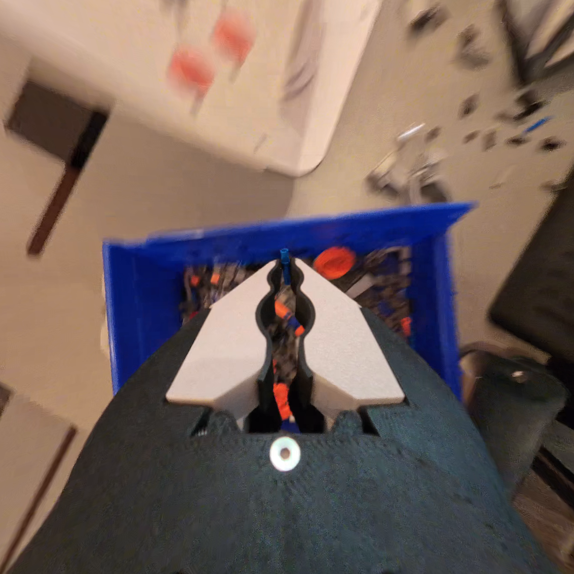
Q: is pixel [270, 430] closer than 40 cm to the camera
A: Yes
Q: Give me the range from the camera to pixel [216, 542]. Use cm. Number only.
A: 3.9
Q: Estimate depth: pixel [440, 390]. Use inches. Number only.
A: 2.6
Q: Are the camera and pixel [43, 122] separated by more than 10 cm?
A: Yes
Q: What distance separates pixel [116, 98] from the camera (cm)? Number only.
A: 28.7
